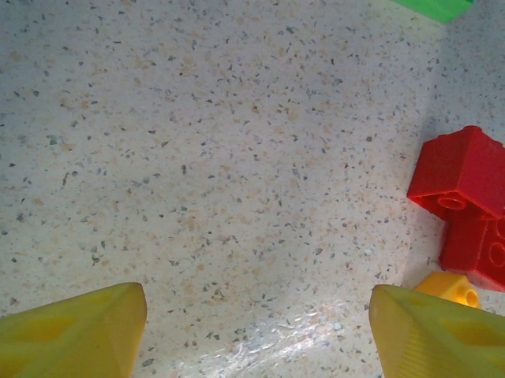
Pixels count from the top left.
**Which direction, right or left, do you sweep the loose red legos to get it closer to the gripper, as the camera sees it?**
left

**Which way should the yellow lego at column 450, row 287 slide to get farther from the centre of the photo, right or left?**
right

